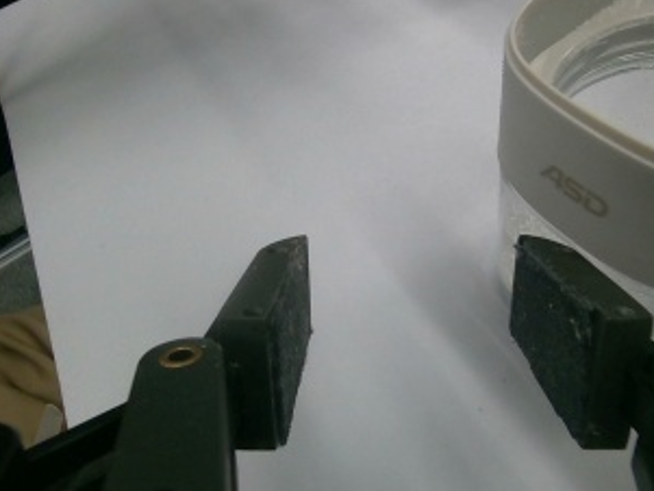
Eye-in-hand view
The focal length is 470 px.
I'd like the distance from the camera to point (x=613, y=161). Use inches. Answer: 3.2 inches
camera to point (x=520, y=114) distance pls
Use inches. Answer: 3.9 inches
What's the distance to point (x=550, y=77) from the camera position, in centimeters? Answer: 11.3 centimeters
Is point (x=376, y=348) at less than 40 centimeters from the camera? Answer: yes
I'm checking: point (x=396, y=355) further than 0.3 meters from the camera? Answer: no
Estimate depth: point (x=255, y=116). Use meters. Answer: 0.273 meters
